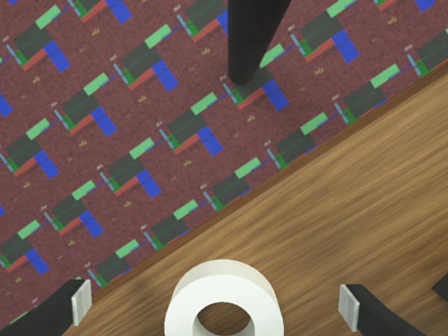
<question>What's the planar correction from the current tool axis to the spot at [431, 231]?</question>
<answer>11.3 cm to the right and 1.3 cm up.</answer>
<question>Is the roll of tape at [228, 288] positioned less than 1.6 cm from the arm's fingertips? Reply YES or NO.</question>
<answer>NO.</answer>
<question>how to center the jaws on the spot at [393, 129]? left or right, up or down, how much</question>
<answer>9.0 cm to the right and 6.6 cm up.</answer>
<question>The spot at [393, 129]: how far in front of the fingers, along the direction the hand points?</question>
<answer>4.4 cm.</answer>
